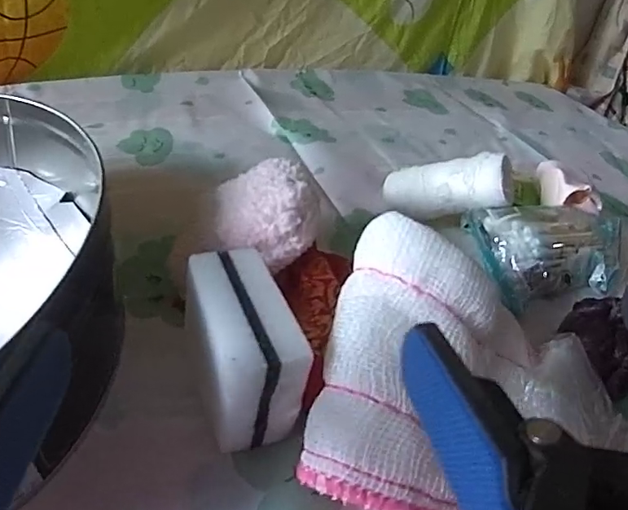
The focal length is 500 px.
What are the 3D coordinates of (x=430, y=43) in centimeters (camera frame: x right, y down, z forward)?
(15.4, -25.8, 57.3)

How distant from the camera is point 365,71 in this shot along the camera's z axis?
553mm

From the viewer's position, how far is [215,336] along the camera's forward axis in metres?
0.150

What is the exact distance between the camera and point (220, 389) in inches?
5.88

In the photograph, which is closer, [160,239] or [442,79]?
[160,239]

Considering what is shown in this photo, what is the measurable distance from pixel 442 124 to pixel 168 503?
412mm

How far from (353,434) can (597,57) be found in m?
0.764

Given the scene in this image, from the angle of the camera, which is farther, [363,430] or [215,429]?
[215,429]

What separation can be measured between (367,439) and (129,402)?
96 millimetres

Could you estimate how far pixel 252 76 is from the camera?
0.486m

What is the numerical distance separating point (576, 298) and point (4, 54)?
1.681ft

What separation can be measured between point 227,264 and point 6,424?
10.9 centimetres

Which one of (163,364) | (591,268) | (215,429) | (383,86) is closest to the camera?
(215,429)

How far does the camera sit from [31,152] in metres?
0.258

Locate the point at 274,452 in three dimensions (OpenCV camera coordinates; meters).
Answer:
(-0.012, 0.074, 0.175)

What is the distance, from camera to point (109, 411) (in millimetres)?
176

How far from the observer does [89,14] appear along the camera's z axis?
1.294ft

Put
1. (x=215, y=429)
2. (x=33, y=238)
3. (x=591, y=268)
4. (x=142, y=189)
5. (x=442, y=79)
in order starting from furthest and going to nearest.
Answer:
(x=442, y=79)
(x=142, y=189)
(x=591, y=268)
(x=33, y=238)
(x=215, y=429)

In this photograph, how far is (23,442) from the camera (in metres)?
0.077

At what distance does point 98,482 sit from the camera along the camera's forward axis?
5.95 inches

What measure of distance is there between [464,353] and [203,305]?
0.297ft

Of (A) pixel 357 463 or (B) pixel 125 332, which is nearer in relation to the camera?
(A) pixel 357 463

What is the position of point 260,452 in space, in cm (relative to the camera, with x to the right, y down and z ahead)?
(-1.8, 7.4, 17.4)
